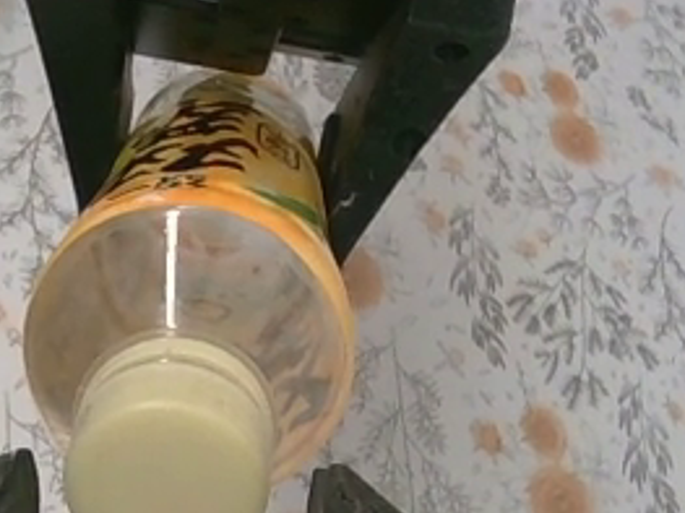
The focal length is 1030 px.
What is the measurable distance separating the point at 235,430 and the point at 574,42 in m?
0.681

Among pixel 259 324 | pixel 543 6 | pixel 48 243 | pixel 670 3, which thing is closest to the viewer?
pixel 259 324

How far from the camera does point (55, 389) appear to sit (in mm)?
178

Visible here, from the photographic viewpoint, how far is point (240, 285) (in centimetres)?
17.3

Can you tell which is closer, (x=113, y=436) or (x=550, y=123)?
(x=113, y=436)

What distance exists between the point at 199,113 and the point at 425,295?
38.3 cm

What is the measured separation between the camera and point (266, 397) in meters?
0.157

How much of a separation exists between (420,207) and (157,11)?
401mm

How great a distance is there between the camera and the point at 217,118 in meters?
0.230

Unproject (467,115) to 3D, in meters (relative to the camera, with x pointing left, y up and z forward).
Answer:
(-0.078, 0.089, 0.693)

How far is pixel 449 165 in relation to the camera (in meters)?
0.666

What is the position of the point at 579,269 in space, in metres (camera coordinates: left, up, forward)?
(-0.144, -0.010, 0.668)

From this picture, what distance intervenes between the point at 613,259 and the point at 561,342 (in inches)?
3.27

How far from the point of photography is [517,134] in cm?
70.4

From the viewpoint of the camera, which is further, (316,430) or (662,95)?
(662,95)

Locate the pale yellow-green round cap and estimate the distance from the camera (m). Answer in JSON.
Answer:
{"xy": [170, 475], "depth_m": 0.140}

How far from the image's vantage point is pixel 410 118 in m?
0.246

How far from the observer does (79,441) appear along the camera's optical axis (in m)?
0.138
